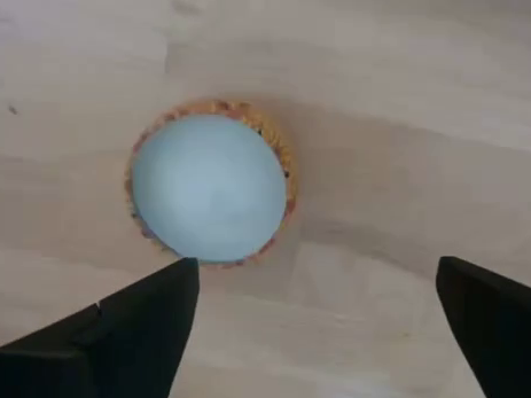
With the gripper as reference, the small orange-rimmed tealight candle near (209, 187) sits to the left.
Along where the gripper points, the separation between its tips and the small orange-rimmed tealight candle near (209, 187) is 3.0 cm.
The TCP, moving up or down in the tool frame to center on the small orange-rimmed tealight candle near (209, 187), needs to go 1.7 cm up.
